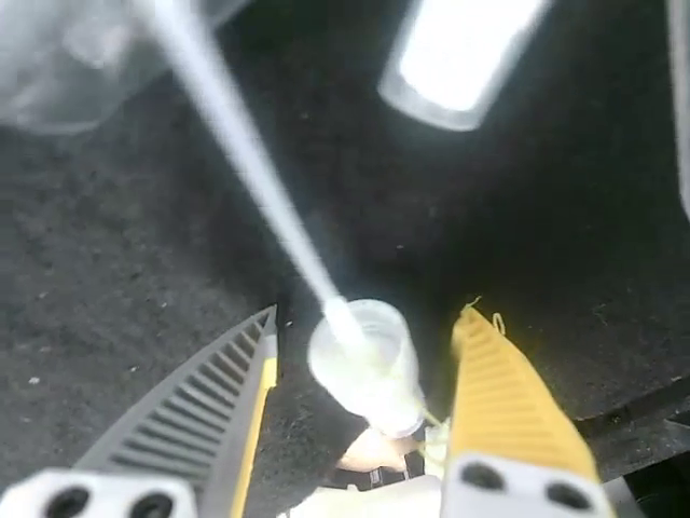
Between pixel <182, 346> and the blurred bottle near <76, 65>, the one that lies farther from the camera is pixel <182, 346>.
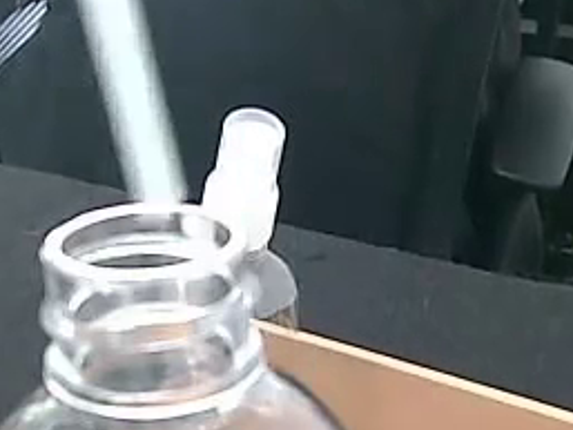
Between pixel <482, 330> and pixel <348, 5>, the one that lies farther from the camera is pixel <348, 5>.
